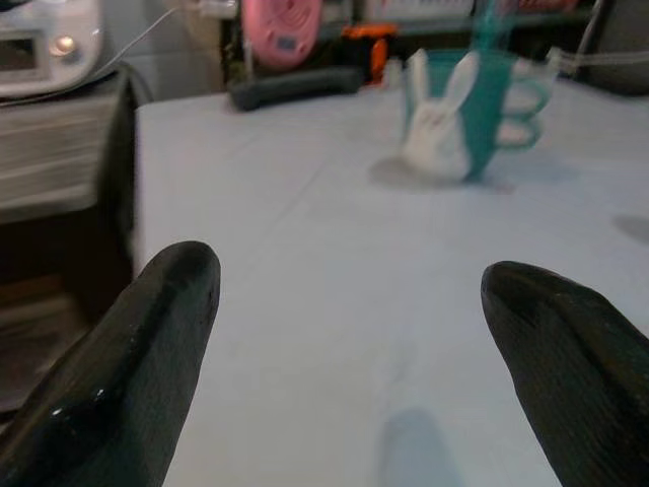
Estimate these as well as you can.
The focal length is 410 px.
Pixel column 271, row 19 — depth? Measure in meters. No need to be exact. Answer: 0.59 meters
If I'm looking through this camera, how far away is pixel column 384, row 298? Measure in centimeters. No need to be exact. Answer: 22 centimeters
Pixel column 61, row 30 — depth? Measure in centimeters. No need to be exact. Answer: 65 centimeters
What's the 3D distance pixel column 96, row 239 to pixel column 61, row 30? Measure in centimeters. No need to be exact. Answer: 46 centimeters
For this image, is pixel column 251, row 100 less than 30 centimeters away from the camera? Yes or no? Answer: no
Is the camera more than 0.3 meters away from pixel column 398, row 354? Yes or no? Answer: no
